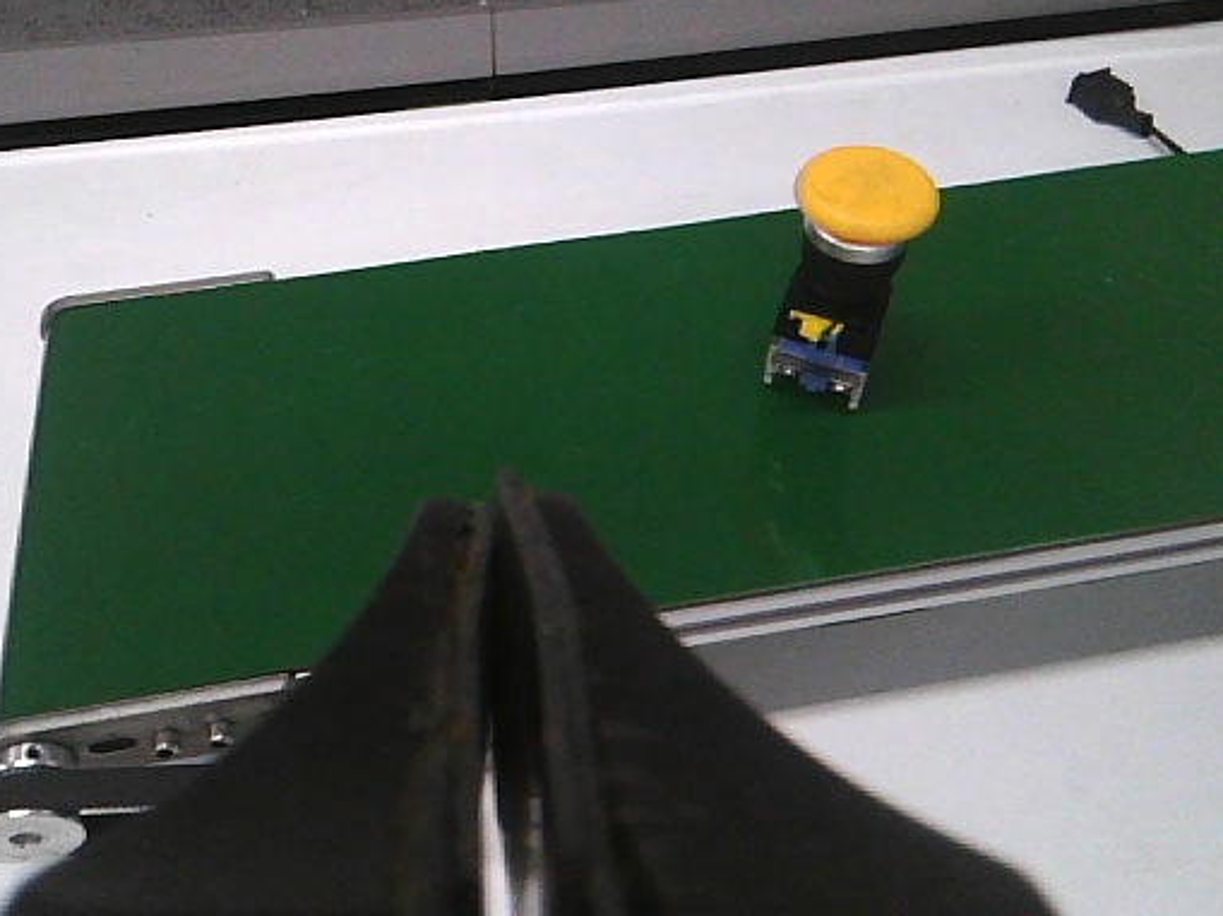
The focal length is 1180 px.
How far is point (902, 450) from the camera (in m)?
0.353
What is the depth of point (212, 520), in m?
0.344
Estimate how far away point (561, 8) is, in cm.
58.0
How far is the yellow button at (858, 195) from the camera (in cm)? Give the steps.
Actual size: about 3.6 cm
Endpoints: (796, 195), (938, 195)
Size in pixels = 938 - 796 = 142 px
Distance = focal length * actual size / size in pixels = 1180 * 3.6 / 142 = 29.9 cm
